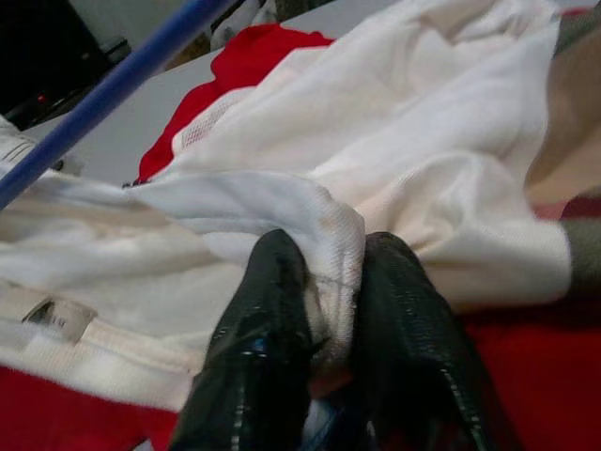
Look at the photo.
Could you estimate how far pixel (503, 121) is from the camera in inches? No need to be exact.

Approximately 5 in.

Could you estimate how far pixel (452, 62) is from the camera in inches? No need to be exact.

Approximately 8 in.

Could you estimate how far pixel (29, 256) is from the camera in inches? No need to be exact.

Approximately 6 in.

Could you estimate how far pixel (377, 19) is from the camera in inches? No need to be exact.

Approximately 9 in.

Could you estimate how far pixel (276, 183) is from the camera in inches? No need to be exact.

Approximately 4 in.

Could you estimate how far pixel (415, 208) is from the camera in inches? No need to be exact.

Approximately 4 in.

